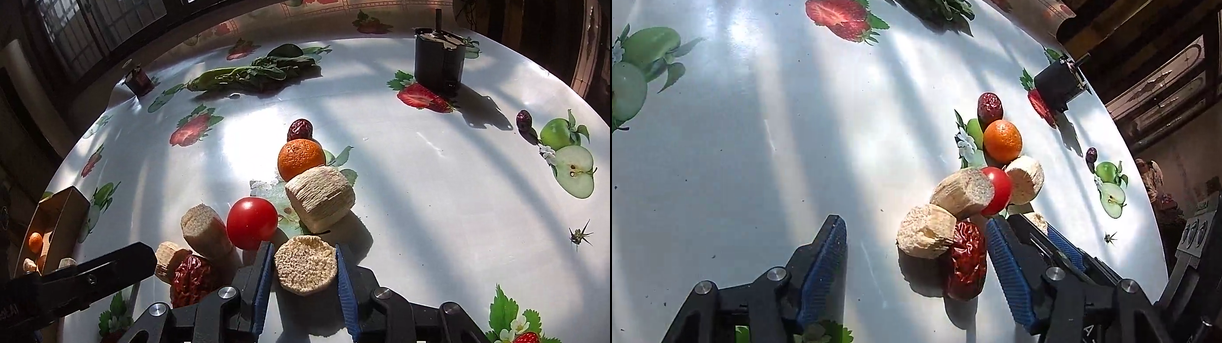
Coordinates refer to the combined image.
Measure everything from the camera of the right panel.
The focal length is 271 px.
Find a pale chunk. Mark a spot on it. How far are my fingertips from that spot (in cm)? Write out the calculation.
Where the fingertips would meet: at (915, 218), depth ≈ 13.1 cm
Pale chunk: at (926, 236), depth ≈ 12.3 cm
Ahead = object depth - fingertip depth = 12.3 - 13.1 = -0.8 cm
Right of the fingertips ≈ 0.5 cm
Down from the fingertips ≈ 0.7 cm
Total distance = √(ahead² + right² + down²) = √((-0.8)² + 0.5² + 0.7²) = 1.2 cm
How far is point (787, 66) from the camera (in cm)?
14.9
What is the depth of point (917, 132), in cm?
18.1
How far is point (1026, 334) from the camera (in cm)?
15.2
